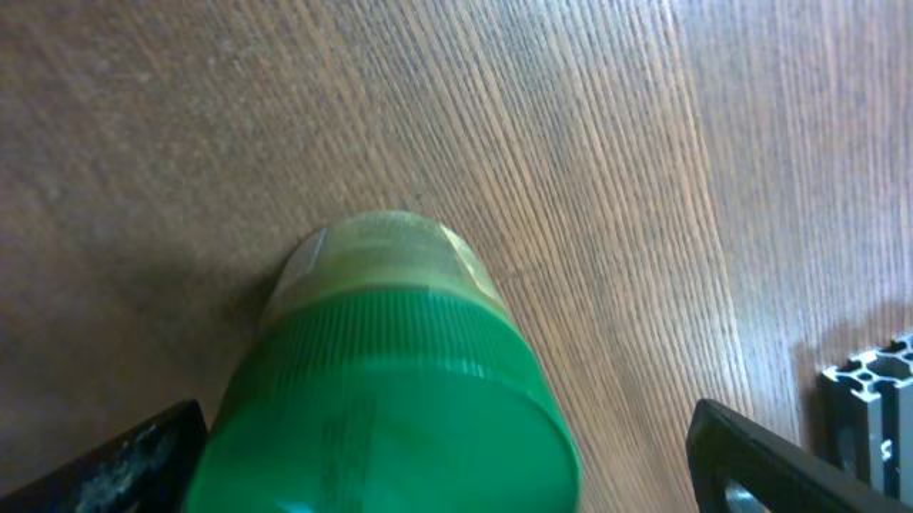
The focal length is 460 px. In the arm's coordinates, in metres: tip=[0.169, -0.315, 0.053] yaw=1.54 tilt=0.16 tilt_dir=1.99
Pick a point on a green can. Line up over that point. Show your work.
Green can: at (391, 415)
Going straight down, the gripper lands at: (451, 424)
Gap right in the picture: about -0.013 m
Gap up in the picture: about 0.019 m
Picture right, in the arm's axes = (cos(yaw), sin(yaw)) = (cos(1.54), sin(1.54)) = (0.031, 1.000)
Picture up, in the arm's axes = (-sin(yaw), cos(yaw)) = (-1.000, 0.031)
Move = gap right * picture right + gap up * picture up = -0.013 * (0.031, 1.000) + 0.019 * (-1.000, 0.031) = (-0.019, -0.012) m
Goal = tip + move = (0.169, -0.315) + (-0.019, -0.012) = (0.150, -0.327) m
Length of the move = sqrt((-0.019)^2 + (-0.012)^2) = 0.022 m
Lined up before moving (within 0.02 m)? 0.022 >= 0.02, so no
